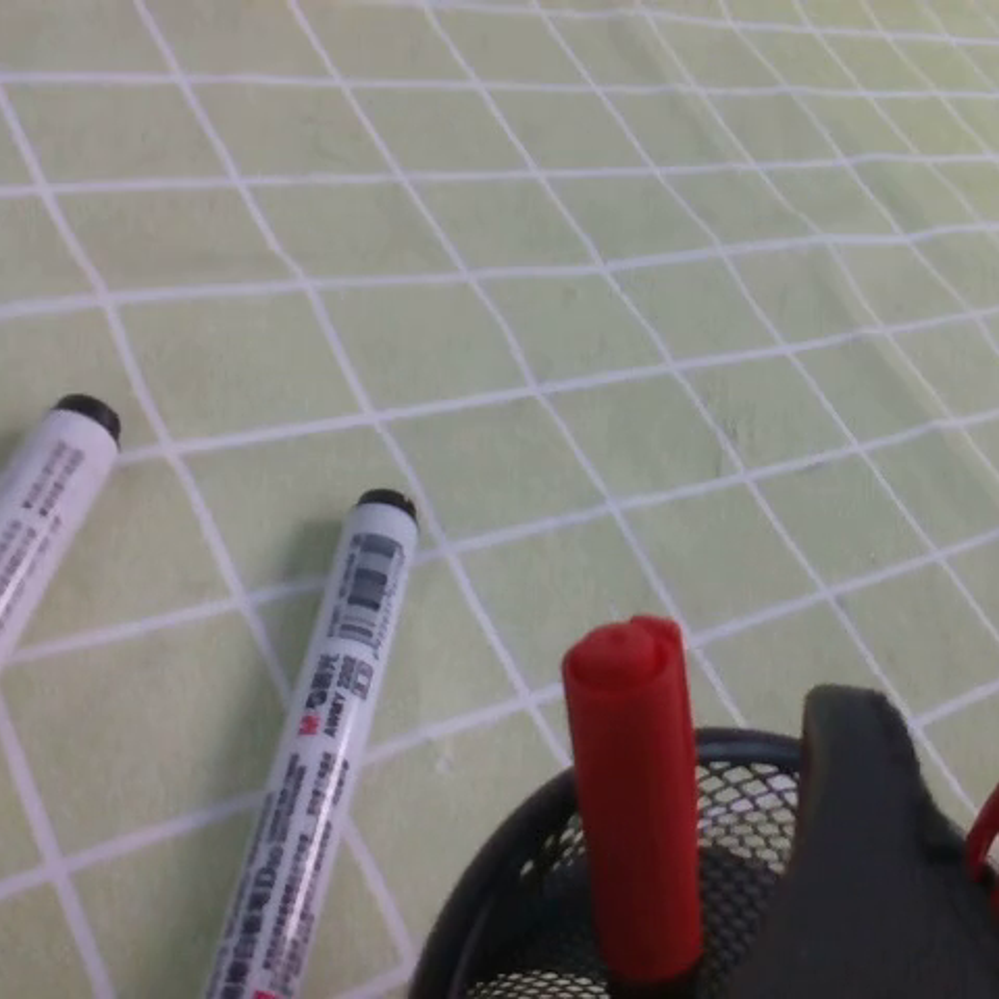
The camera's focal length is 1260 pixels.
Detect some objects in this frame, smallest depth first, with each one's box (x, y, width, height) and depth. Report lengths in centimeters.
1. red marker: [562, 618, 139, 377]; 12.5 cm
2. white marker: [206, 489, 212, 510]; 20.3 cm

